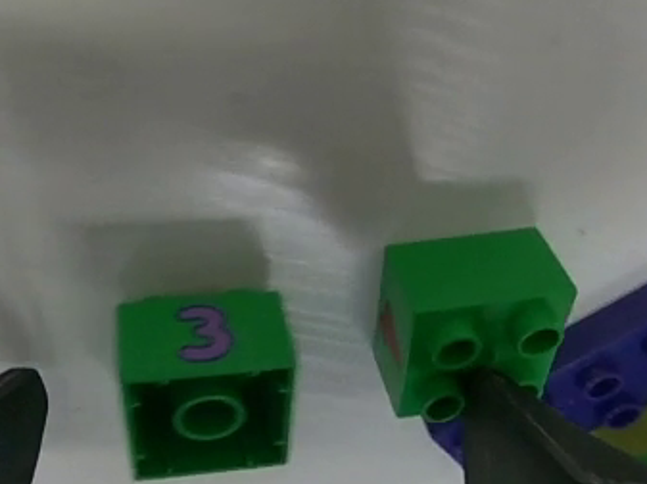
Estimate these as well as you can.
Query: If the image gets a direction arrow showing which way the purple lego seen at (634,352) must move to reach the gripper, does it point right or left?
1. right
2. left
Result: 2.
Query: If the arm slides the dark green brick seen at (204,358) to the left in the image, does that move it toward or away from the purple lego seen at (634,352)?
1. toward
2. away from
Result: 2.
